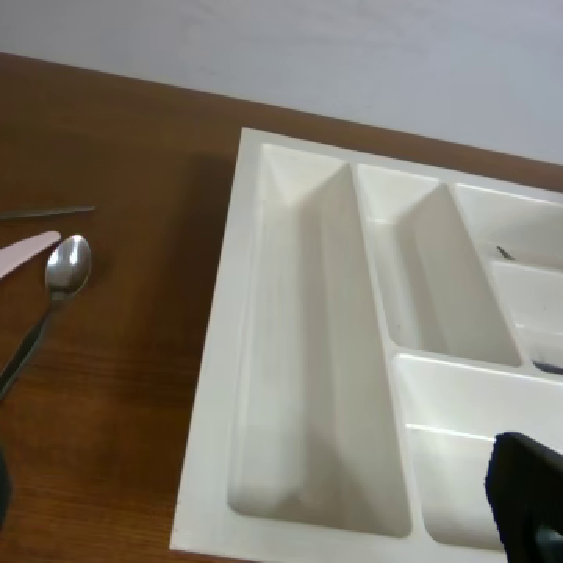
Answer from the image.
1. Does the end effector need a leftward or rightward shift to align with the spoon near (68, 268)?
left
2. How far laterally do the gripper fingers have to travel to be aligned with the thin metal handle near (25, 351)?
left: 12.3 cm
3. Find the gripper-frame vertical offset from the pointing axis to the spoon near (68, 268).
down: 5.5 cm
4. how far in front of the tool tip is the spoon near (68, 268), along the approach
20.9 cm
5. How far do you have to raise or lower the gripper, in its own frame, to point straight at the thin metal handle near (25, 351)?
down: 8.2 cm
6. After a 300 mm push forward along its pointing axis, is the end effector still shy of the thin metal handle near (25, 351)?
nope
